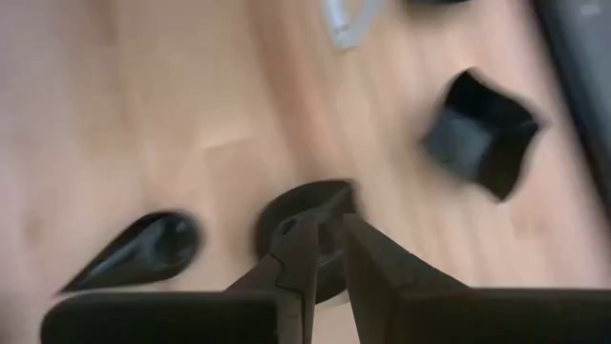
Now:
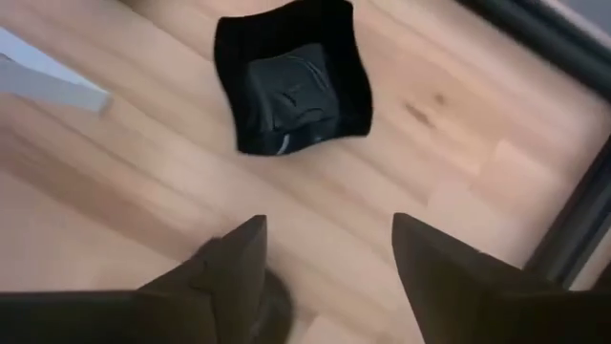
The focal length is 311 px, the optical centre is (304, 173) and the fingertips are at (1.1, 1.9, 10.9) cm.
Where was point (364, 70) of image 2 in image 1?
[518, 172]
